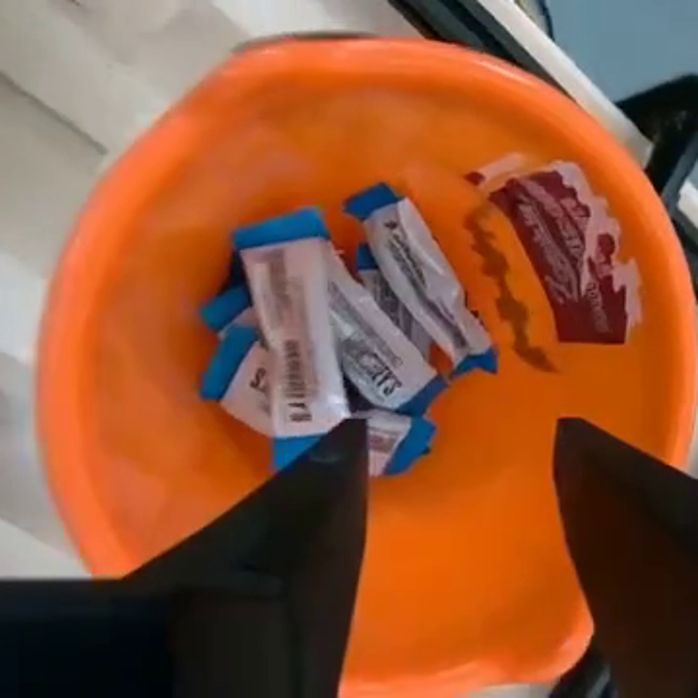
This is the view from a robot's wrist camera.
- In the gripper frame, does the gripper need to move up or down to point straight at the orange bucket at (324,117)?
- Up
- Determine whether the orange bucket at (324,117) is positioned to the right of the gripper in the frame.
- No
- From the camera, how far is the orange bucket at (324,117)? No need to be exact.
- 6 in
